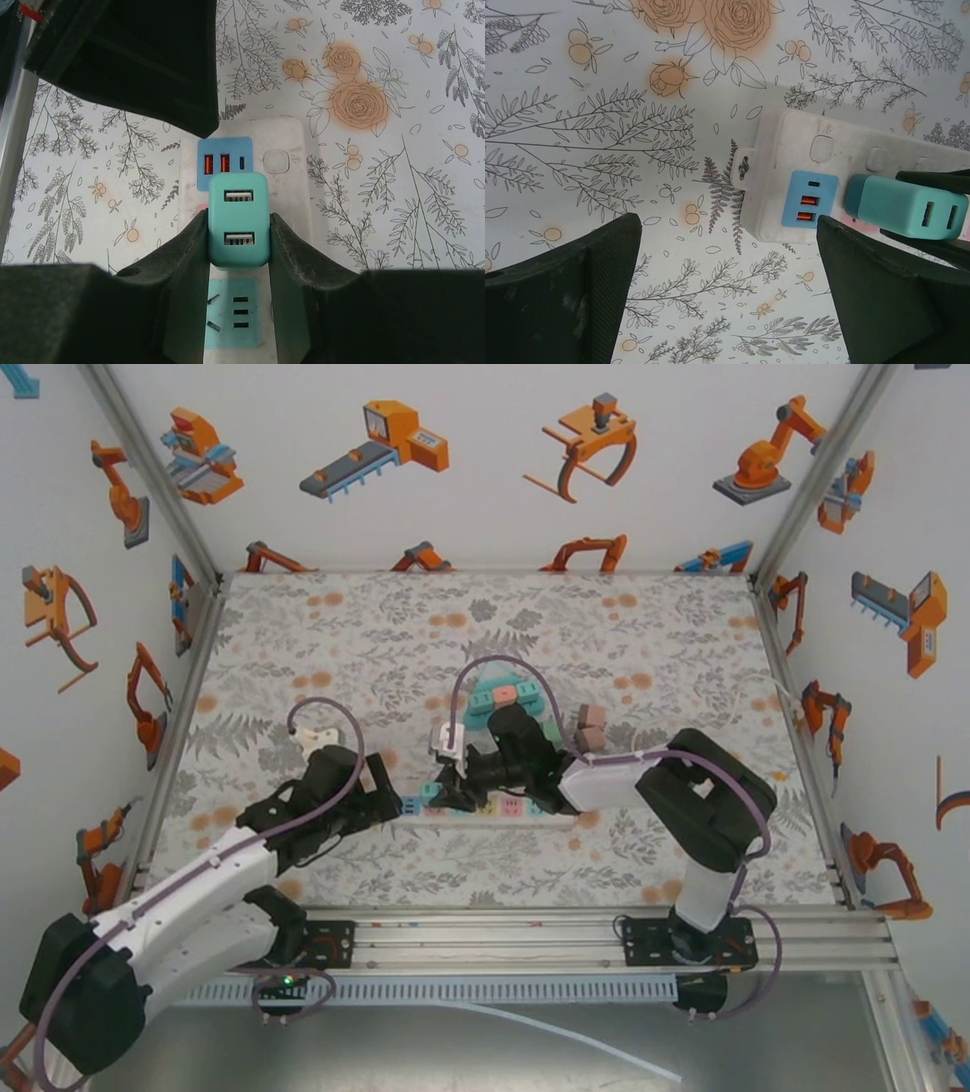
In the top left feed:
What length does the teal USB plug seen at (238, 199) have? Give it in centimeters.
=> I'd guess 3.9 centimeters.
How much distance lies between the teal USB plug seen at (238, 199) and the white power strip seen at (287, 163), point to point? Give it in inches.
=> Estimated: 2.5 inches.
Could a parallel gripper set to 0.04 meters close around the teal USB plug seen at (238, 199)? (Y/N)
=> Y
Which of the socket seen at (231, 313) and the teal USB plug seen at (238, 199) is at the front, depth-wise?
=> The closer one is the teal USB plug.
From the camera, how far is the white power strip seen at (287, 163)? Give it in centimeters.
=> I'd say 18.0 centimeters.
